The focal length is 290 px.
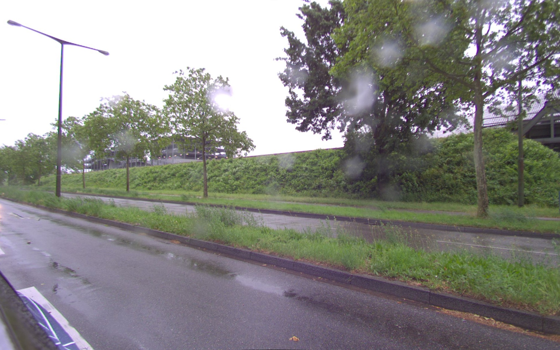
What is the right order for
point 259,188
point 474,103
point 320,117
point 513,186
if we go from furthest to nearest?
point 259,188, point 320,117, point 513,186, point 474,103

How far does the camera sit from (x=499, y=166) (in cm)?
2157

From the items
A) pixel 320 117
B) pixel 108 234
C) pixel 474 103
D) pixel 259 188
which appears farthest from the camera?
pixel 259 188

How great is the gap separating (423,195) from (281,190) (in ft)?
49.7

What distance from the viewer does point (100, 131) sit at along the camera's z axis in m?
31.7

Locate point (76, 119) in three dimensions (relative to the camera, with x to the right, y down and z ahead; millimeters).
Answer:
(-29988, -7923, 43731)

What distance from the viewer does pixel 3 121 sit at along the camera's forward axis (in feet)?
136

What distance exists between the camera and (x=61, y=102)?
17.9m

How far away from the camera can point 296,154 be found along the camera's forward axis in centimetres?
3995

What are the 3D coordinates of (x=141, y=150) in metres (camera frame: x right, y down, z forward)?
(-14.47, -2.41, 31.26)

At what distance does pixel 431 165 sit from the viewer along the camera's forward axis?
859 inches

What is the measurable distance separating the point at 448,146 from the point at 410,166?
263 inches

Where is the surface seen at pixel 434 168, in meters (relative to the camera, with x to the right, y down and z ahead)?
(11.75, -0.42, 21.59)

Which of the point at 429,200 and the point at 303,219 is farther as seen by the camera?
the point at 429,200

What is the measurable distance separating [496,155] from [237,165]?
102 ft

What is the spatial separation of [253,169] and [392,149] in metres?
23.8

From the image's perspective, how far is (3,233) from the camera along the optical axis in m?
8.50

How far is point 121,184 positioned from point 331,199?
54.4 m

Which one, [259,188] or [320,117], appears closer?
[320,117]

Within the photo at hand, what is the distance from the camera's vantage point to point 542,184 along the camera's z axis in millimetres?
18808

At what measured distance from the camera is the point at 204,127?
839 inches

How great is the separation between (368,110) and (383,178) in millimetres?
6608

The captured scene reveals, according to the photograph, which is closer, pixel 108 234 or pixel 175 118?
pixel 108 234
